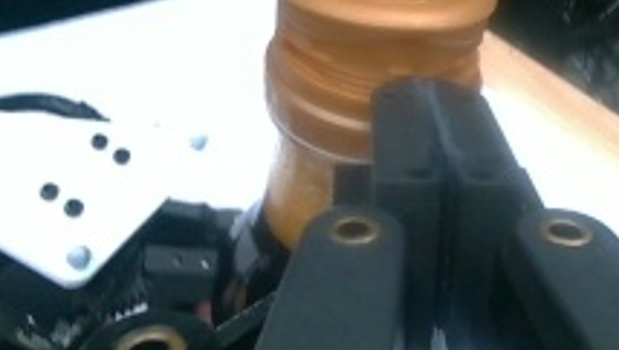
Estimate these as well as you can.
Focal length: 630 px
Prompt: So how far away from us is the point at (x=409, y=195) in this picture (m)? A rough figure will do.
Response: 0.08 m

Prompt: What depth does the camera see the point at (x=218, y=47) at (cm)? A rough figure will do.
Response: 51 cm

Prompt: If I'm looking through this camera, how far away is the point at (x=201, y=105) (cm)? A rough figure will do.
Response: 46 cm

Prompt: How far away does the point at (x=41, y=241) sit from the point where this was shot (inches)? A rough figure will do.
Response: 6 in

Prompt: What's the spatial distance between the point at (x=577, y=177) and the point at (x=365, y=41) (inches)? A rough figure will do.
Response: 15 in

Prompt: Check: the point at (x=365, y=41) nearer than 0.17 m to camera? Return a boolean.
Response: True

